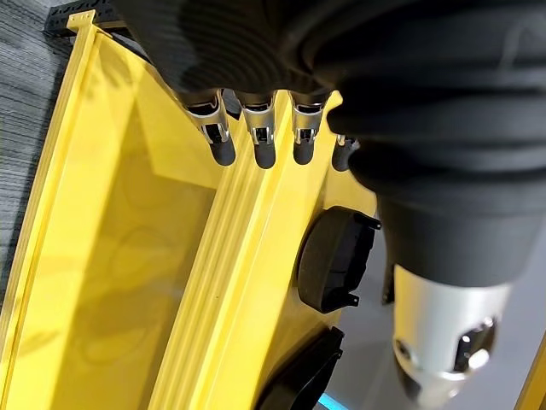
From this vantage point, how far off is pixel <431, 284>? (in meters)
0.064 meters.

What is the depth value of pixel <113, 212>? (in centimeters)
47.2 centimeters.

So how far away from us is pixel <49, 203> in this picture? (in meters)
0.383 meters.

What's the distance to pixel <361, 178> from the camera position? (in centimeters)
6.5 centimeters.

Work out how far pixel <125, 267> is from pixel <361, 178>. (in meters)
0.591 meters.

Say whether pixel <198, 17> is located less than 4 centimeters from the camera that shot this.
No.

